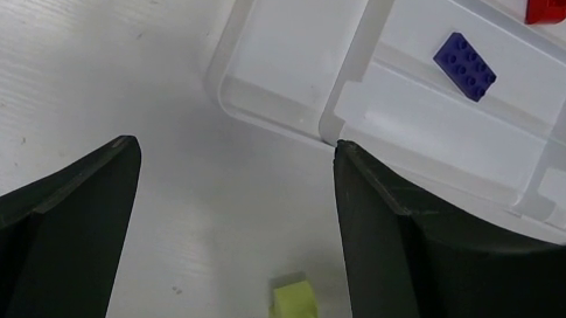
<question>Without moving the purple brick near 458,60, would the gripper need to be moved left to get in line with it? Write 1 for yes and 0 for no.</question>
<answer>0</answer>
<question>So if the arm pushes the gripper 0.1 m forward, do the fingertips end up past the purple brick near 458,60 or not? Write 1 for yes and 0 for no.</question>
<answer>0</answer>
